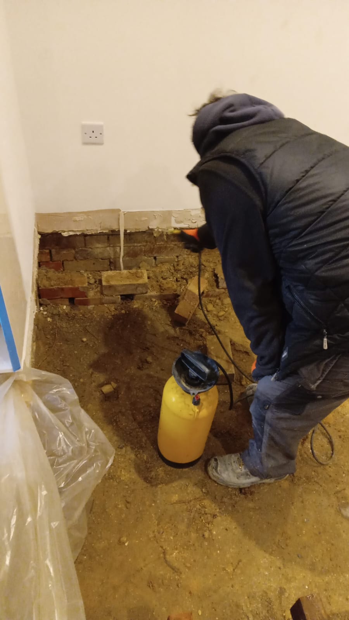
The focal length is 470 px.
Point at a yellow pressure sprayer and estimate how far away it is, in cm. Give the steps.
Location: (187, 409)
Endpoints: (176, 466), (199, 351)
Span in pixels = √((199 − 176)² + (466 − 351)²) = 117 px
True span ≈ 38.2 cm
Depth = focal length × true span ÷ span in pixels = 470 × 38.2 ÷ 117 = 153.5 cm
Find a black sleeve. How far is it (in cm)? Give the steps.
Location: (246, 265)
Endpoints: (215, 172), (274, 371)
Span in pixels = √((274 − 215)² + (371 − 172)²) = 208 px
True span ≈ 55.8 cm
Depth = focal length × true span ÷ span in pixels = 470 × 55.8 ÷ 208 = 126.1 cm
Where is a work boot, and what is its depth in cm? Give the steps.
Location: (234, 472)
Endpoints: (207, 465), (282, 479)
Span in pixels = √((282 − 207)² + (479 − 465)²) = 76 px
True span ≈ 27.3 cm
Depth = focal length × true span ÷ span in pixels = 470 × 27.3 ÷ 76 = 168.8 cm
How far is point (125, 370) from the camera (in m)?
2.00
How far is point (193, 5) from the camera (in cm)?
166.7
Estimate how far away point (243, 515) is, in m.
1.65
